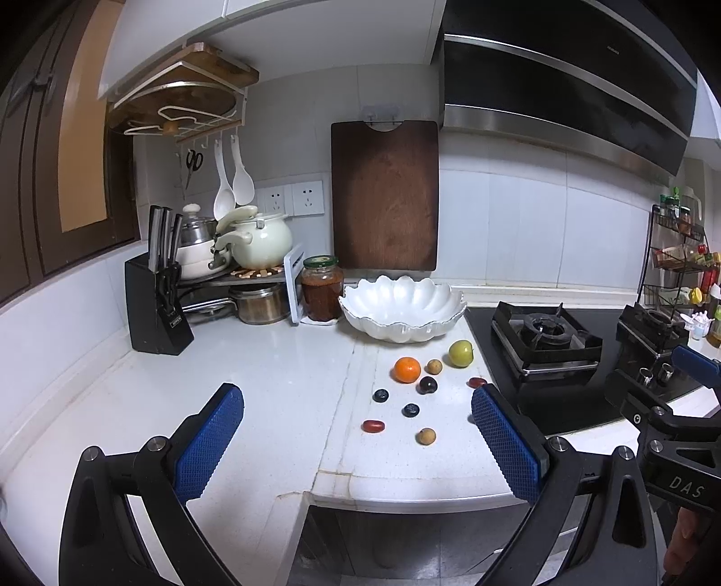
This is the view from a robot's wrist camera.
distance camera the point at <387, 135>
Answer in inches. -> 23 inches
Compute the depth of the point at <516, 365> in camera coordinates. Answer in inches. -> 18 inches
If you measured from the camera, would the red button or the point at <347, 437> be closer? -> No red button in view
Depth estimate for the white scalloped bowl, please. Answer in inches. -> 27 inches
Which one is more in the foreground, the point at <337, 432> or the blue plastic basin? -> No blue plastic basin in view
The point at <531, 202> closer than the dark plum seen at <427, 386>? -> No
